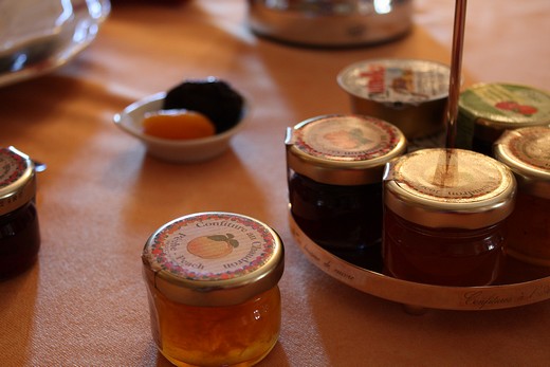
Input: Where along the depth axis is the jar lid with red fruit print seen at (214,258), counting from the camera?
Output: approx. 35.9 centimeters
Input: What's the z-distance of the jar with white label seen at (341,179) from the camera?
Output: approx. 39.2 centimeters
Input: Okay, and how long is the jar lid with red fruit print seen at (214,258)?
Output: approx. 4.5 centimeters
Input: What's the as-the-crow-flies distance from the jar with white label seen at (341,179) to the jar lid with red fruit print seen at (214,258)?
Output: approx. 6.0 centimeters
